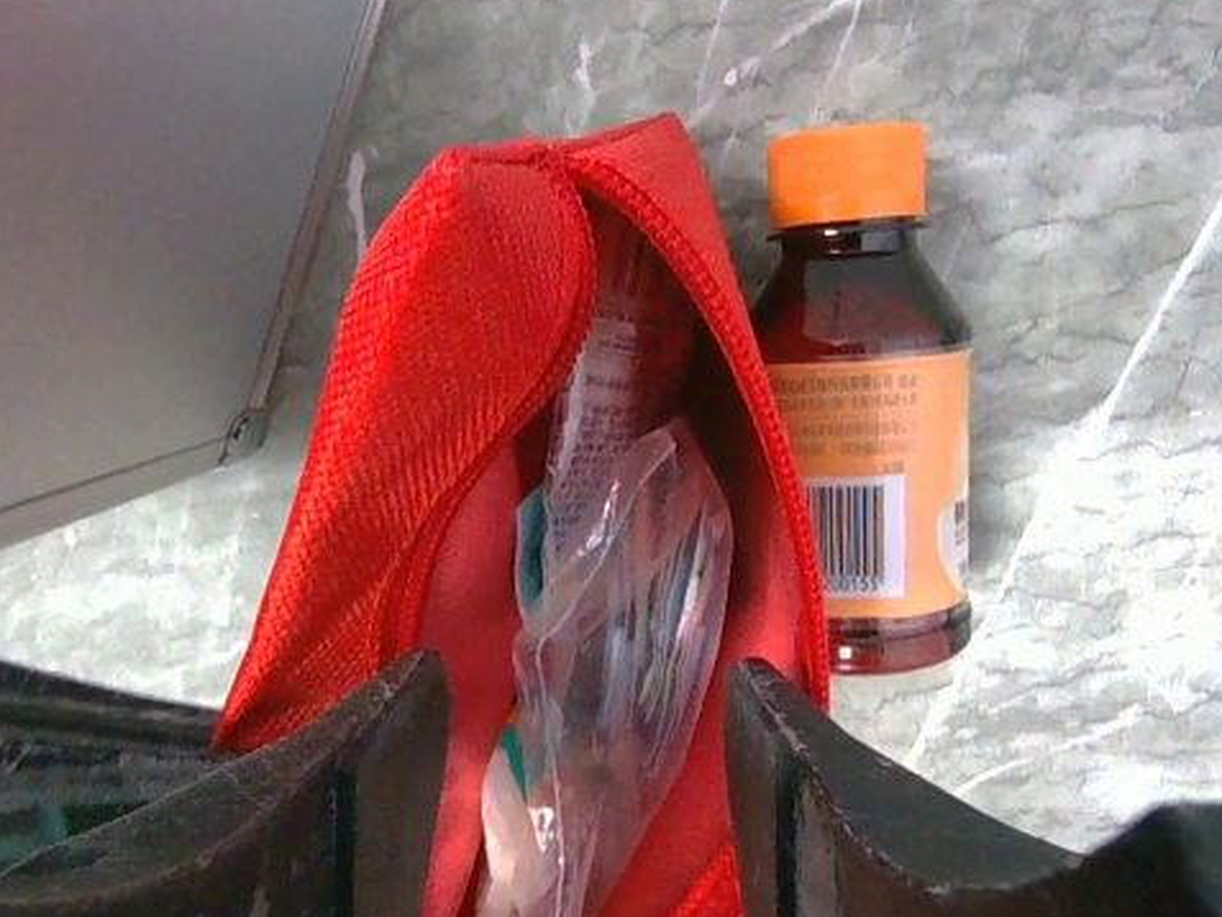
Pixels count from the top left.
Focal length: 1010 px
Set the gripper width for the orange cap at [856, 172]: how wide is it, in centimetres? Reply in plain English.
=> Width-wise, the orange cap at [856, 172] comes in at 1.6cm.
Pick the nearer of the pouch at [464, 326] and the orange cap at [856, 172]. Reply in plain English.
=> Of the pouch at [464, 326] and the orange cap at [856, 172], the lower depth value goes to the pouch.
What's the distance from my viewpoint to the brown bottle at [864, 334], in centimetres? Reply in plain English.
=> From the lens, the brown bottle at [864, 334] is about 17.6cm away.
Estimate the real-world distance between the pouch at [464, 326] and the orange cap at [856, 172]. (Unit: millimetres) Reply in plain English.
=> The distance of the pouch at [464, 326] from the orange cap at [856, 172] is about 97mm.
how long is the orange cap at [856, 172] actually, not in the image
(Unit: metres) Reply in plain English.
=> At its longest, the orange cap at [856, 172] measures roughly 0.027m.
